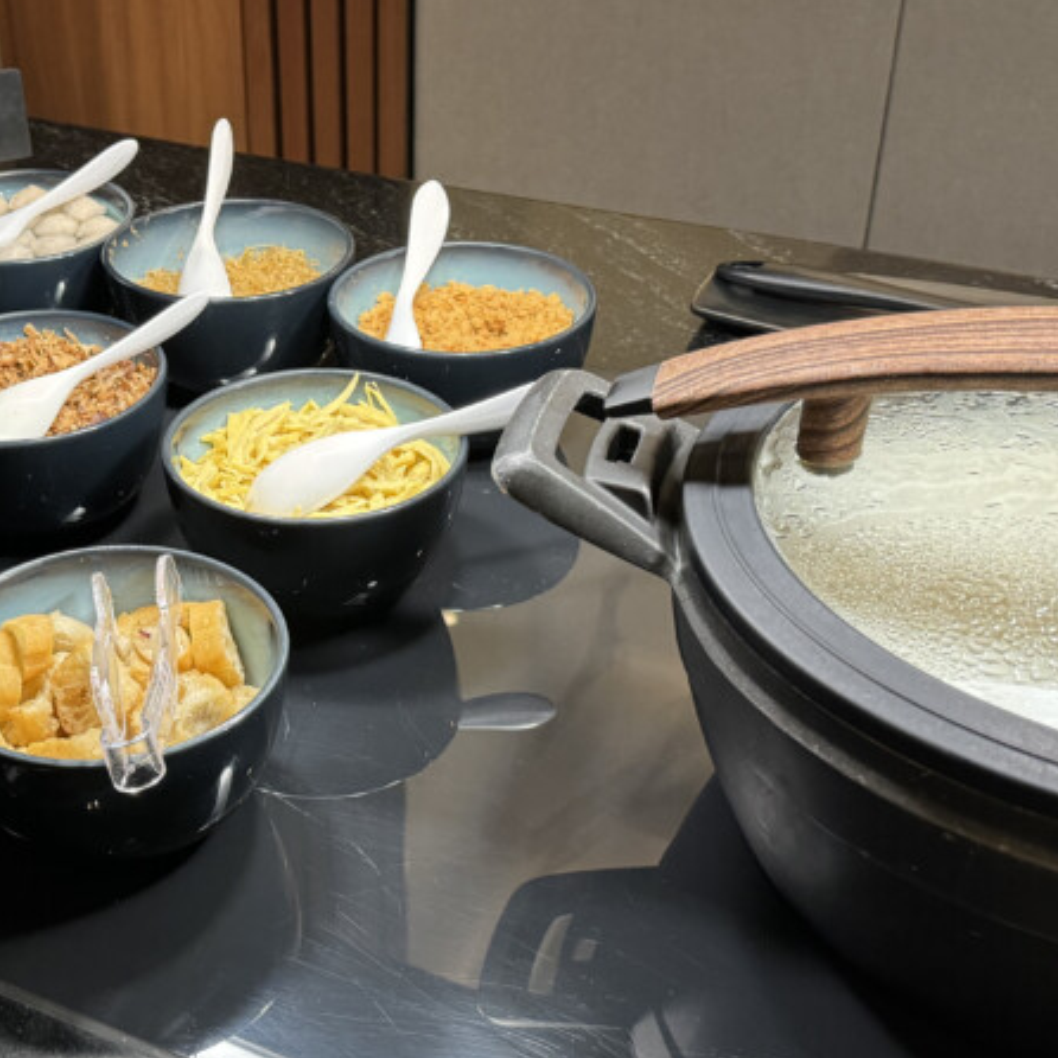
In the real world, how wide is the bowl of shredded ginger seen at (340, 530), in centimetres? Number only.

10.8

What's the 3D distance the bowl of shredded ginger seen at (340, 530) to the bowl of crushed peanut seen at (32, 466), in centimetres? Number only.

13.2

